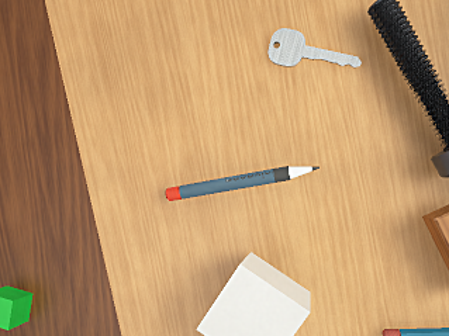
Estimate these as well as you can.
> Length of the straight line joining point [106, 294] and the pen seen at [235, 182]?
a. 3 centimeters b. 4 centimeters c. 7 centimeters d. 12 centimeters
d
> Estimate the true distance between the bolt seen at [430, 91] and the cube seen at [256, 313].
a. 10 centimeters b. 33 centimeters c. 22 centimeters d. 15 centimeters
d
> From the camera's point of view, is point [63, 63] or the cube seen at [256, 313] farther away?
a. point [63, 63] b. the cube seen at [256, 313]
a
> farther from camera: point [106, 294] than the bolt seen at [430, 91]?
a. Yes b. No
a
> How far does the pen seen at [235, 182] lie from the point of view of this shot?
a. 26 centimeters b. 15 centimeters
a
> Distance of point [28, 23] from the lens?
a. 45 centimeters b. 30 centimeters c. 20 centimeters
b
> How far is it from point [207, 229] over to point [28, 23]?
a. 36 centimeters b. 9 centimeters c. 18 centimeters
c
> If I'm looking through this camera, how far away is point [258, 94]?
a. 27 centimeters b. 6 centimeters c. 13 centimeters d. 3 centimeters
a
